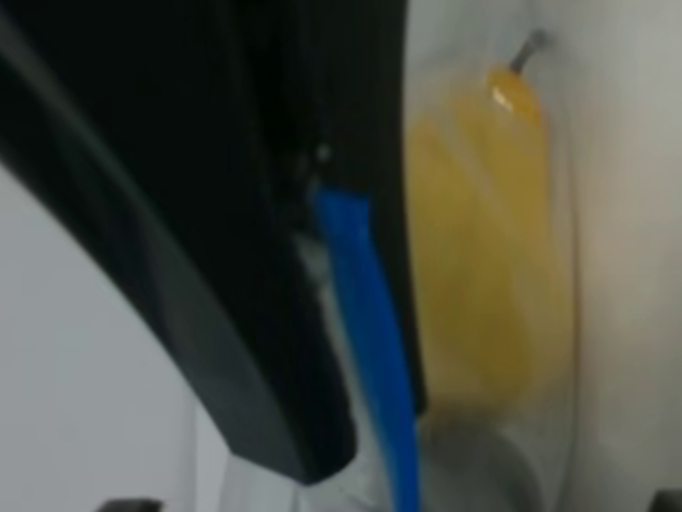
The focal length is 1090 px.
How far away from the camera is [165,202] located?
10.3 cm

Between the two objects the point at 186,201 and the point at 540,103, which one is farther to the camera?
the point at 540,103

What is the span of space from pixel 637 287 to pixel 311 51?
15.1 centimetres

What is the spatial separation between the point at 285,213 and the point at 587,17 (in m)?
0.16

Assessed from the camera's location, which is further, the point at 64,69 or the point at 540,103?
the point at 540,103

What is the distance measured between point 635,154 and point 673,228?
0.02 m

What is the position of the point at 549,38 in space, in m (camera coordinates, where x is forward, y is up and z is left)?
(0.265, 0.052, -0.050)

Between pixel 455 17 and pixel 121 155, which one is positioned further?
pixel 455 17

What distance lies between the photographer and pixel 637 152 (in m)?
0.24

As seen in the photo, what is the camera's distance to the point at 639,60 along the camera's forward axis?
0.791 ft

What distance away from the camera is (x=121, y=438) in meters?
0.47

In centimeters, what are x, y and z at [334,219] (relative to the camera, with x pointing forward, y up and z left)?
(11.8, 0.4, 0.1)

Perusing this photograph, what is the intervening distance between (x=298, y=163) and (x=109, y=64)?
0.084ft

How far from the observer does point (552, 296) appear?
0.26 m

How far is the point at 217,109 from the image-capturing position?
4.05 inches

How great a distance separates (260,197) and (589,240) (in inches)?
6.30

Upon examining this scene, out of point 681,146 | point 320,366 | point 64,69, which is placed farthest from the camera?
point 681,146

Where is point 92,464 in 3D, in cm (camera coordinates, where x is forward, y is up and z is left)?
(46.7, -8.8, 10.5)

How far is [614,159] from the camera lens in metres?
0.25

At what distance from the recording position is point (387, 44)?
0.12m

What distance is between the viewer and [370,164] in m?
0.12

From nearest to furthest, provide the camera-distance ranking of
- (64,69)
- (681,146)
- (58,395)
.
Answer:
(64,69)
(681,146)
(58,395)
